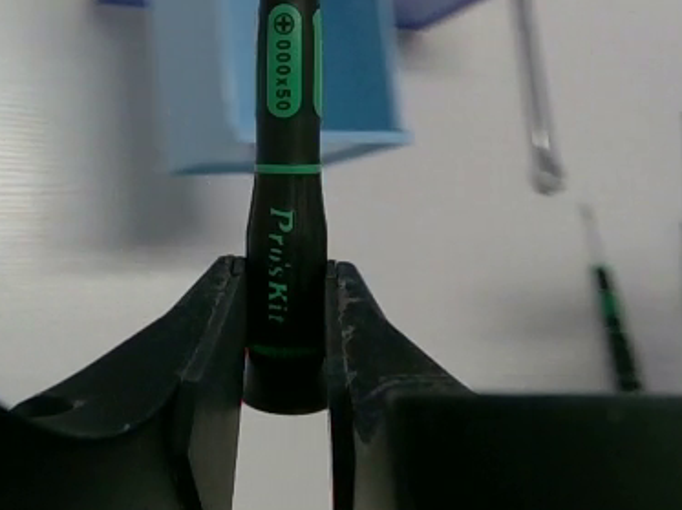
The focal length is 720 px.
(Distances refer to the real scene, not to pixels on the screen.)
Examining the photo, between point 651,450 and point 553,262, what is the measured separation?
0.521 metres

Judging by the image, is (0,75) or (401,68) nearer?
(0,75)

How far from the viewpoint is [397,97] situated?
280mm

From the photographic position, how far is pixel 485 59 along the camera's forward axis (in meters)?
0.520

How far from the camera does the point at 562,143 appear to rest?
0.555m

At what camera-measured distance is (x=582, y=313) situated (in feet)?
1.790

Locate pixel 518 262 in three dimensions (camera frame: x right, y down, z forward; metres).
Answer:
(0.125, 0.004, 0.515)

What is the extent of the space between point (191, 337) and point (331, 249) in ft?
1.094

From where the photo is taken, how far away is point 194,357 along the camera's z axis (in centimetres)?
9.3

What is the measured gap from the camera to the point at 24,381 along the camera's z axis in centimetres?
33.4

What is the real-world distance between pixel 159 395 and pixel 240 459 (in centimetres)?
1.6

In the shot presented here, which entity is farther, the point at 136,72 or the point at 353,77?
the point at 136,72

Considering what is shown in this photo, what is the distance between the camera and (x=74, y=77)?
35.7 centimetres

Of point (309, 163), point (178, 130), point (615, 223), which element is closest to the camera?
point (309, 163)

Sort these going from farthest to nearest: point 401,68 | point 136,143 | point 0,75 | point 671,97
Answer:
point 671,97
point 401,68
point 136,143
point 0,75

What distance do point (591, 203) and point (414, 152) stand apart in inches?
6.93

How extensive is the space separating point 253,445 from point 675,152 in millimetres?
628

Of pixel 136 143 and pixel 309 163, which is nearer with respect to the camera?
pixel 309 163

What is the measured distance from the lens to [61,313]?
0.345 metres

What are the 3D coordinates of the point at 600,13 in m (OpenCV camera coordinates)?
(0.221, -0.205, 0.601)

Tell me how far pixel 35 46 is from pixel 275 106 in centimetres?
26.8

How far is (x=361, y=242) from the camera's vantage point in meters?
0.444

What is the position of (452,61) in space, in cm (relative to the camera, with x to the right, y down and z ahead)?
(7.9, -13.8, 50.2)
